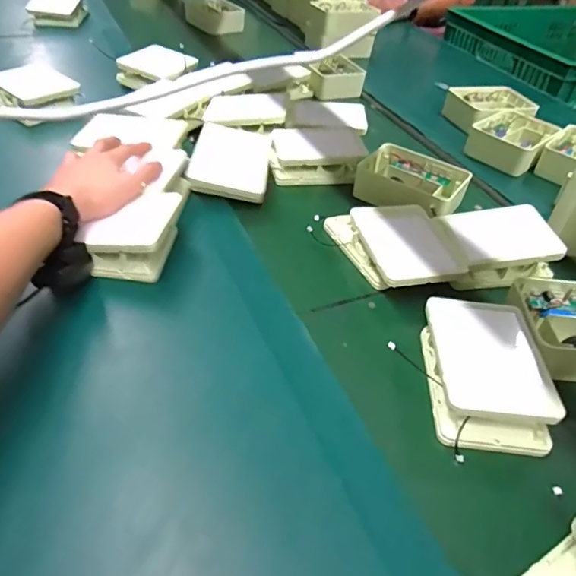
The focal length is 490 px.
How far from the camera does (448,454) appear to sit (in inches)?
16.66

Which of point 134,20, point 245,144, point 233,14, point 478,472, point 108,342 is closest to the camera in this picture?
point 478,472

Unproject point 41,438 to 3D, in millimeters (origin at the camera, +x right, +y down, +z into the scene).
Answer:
(-199, 122, 396)

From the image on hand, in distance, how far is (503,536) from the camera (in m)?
0.37

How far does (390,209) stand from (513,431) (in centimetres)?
30.8

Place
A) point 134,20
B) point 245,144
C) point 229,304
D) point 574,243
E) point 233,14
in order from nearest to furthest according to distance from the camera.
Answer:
1. point 229,304
2. point 574,243
3. point 245,144
4. point 233,14
5. point 134,20

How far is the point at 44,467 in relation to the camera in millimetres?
385

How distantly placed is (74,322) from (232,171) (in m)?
0.30

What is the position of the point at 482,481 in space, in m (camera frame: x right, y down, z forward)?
(0.161, 0.160, 0.406)

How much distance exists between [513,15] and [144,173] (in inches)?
53.36

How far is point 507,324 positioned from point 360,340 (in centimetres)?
14.6

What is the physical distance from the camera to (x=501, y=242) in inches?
23.11

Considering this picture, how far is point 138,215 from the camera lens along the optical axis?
1.816 feet

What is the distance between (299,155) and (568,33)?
4.216 ft

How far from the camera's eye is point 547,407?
41.7cm

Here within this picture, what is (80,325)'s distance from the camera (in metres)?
0.48

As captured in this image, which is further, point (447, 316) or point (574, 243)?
point (574, 243)

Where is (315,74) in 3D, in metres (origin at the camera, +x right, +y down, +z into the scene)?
(0.054, -0.416, 0.952)

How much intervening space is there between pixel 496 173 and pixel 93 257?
24.94 inches

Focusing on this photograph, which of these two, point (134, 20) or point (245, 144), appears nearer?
point (245, 144)

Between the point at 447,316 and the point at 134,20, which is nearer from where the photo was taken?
the point at 447,316

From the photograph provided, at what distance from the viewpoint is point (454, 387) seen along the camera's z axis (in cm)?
42.9

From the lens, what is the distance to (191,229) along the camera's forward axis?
61.2cm
